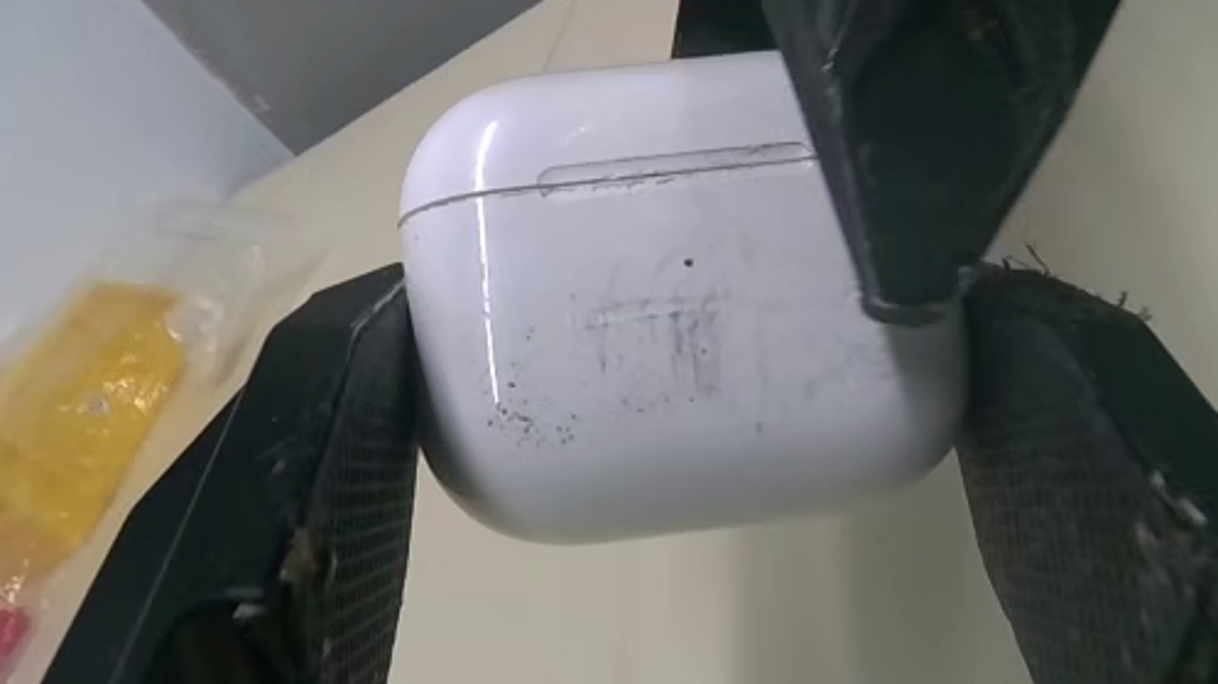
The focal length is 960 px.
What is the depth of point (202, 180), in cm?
82.4
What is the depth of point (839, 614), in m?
0.194
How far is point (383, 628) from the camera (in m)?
0.076
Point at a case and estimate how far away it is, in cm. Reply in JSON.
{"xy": [680, 307], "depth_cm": 8.3}
